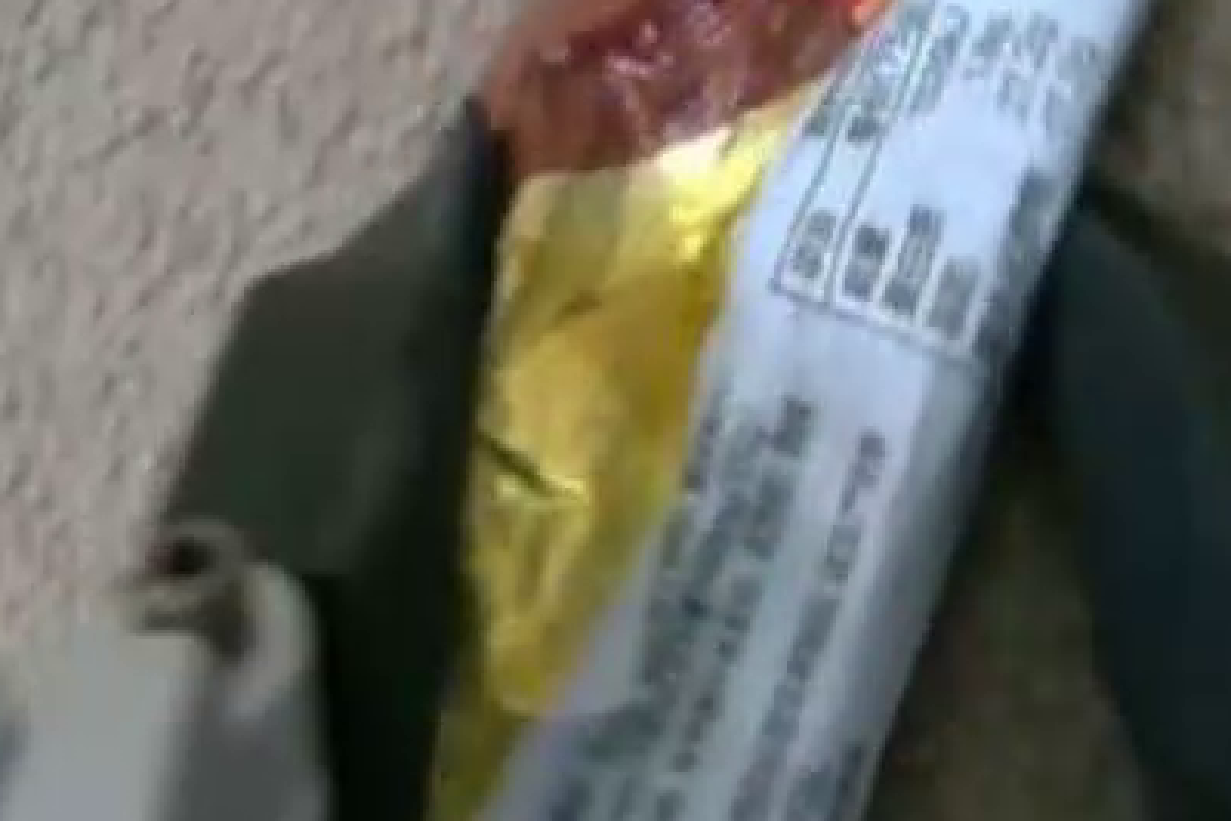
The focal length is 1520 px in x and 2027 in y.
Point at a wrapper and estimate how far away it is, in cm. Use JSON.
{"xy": [797, 97], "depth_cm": 11.6}
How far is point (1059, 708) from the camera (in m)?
0.122
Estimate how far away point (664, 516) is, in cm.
11.0
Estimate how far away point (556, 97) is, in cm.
12.0
